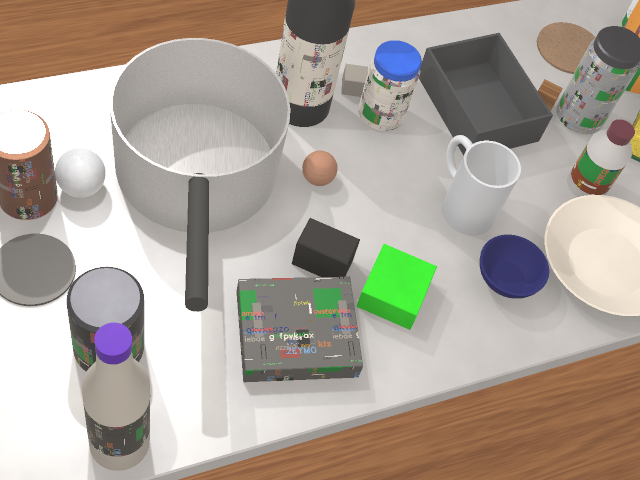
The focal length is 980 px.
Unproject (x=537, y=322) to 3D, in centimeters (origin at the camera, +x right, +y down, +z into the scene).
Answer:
(25.3, 9.6, 114.0)

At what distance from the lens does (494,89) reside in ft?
4.35

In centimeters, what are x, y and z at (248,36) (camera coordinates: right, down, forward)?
(-17.0, -48.5, 233.6)

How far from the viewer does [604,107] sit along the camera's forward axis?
1.26 metres

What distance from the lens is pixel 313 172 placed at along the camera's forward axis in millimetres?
1168

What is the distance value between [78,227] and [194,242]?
0.21 meters

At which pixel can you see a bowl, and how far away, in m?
[513,266], 1.173 m

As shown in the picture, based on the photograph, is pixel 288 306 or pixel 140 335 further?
pixel 288 306

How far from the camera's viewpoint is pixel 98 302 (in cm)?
94.8

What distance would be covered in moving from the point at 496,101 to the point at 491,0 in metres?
1.31

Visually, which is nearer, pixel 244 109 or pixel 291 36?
pixel 291 36

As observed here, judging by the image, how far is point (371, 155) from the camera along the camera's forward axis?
123.7cm

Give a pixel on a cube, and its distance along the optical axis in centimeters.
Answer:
[354, 80], 126.2 centimeters

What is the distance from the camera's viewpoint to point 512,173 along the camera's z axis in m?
1.15

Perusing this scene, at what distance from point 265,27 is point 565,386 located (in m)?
1.09

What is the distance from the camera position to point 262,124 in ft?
3.97

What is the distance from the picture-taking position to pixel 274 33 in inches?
92.68

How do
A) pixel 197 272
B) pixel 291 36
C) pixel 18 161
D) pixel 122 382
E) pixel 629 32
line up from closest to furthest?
pixel 122 382 < pixel 197 272 < pixel 18 161 < pixel 291 36 < pixel 629 32

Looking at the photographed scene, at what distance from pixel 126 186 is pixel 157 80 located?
0.466 ft
